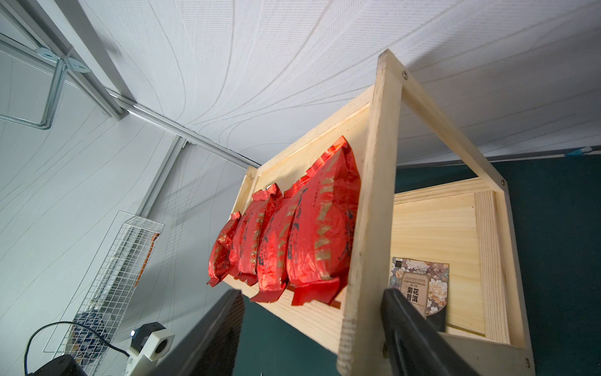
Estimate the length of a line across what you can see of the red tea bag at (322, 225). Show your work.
Actual size ~ 9.9 cm
Endpoints: (312, 299), (334, 144)
Size in the image = sqrt((334 - 312)**2 + (299 - 144)**2) = 157 px
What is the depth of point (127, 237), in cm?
65.2
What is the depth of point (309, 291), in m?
0.116
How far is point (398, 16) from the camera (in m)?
0.184
